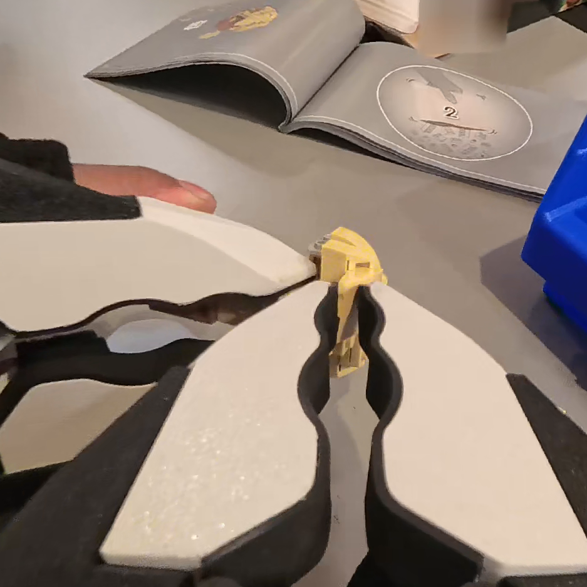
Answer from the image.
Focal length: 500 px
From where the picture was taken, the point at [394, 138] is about 315mm away.
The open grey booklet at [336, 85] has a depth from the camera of 354mm.
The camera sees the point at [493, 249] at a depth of 260mm.
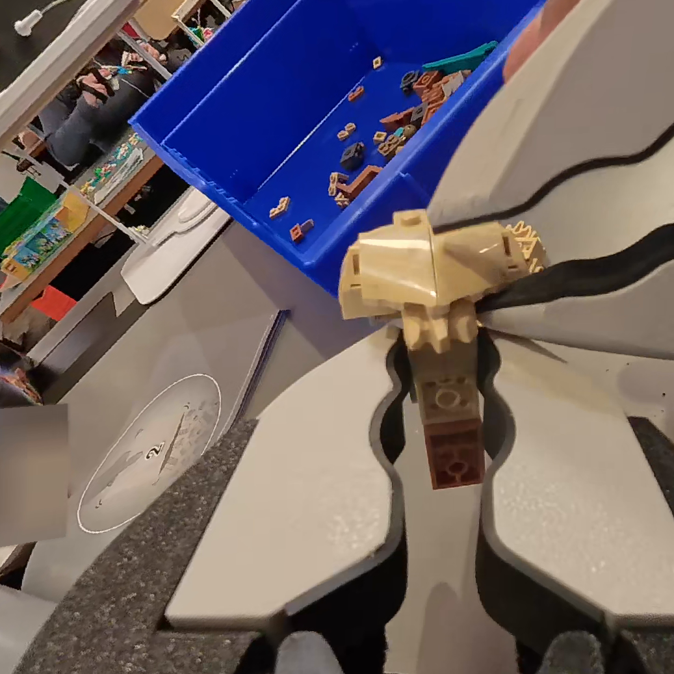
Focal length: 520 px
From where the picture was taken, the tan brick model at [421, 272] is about 110mm away.
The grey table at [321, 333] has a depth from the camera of 307mm.
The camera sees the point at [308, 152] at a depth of 481mm.
